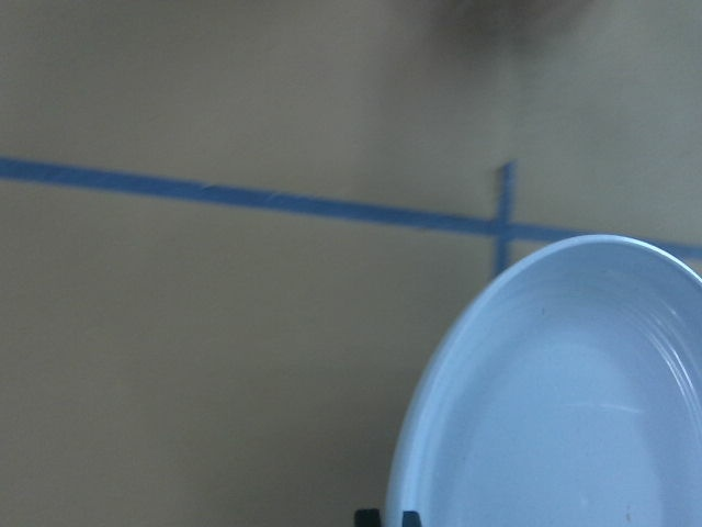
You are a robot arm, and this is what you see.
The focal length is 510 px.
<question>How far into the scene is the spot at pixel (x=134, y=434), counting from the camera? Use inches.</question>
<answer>~9.2 in</answer>
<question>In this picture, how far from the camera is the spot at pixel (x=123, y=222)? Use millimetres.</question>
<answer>~243 mm</answer>
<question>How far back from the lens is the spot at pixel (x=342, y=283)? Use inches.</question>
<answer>~10.5 in</answer>
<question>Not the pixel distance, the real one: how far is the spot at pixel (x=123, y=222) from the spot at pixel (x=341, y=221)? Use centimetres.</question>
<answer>~10.7 cm</answer>
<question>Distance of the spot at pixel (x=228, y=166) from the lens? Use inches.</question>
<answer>~10.2 in</answer>
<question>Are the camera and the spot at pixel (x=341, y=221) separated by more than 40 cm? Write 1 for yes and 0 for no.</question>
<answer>0</answer>
